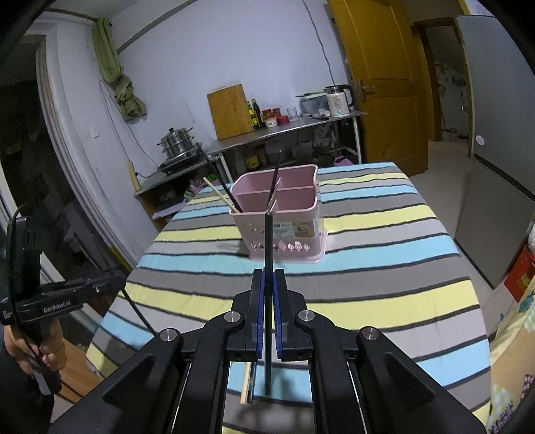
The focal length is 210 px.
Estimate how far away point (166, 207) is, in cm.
152.3
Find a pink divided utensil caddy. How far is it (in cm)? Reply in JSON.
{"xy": [284, 217], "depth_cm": 30.7}
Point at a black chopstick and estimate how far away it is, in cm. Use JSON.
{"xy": [252, 389], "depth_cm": 19.7}
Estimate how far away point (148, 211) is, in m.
1.461
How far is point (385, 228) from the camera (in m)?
0.343
